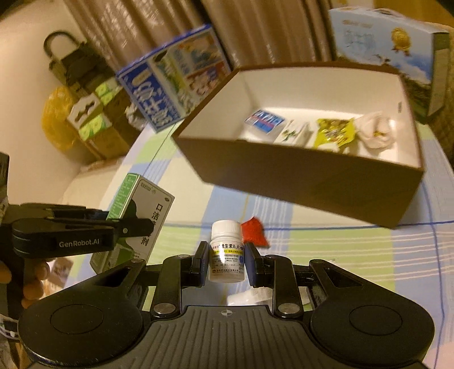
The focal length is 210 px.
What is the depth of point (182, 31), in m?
1.09
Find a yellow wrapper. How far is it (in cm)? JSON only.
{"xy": [334, 132], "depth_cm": 32.5}
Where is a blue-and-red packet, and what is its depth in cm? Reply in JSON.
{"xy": [265, 120], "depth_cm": 39.3}
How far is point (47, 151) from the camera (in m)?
1.22
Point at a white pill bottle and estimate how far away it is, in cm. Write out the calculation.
Location: (226, 251)
Endpoints: (226, 219), (226, 283)
Apparent size = 283 - 219 = 64 px
Actual size: about 4.4 cm
Depth = focal length * actual size / apparent size = 210 * 4.4 / 64 = 14.4 cm
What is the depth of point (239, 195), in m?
0.35
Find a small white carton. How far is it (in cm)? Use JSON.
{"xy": [292, 133], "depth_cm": 35.1}
